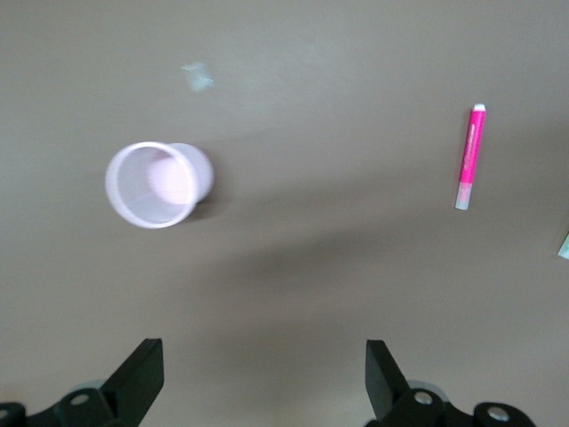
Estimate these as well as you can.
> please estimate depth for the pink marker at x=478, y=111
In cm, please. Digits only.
42
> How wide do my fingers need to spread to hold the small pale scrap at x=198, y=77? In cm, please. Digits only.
3
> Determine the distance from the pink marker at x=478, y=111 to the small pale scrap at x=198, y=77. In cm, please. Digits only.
34
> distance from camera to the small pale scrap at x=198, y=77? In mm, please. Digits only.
405
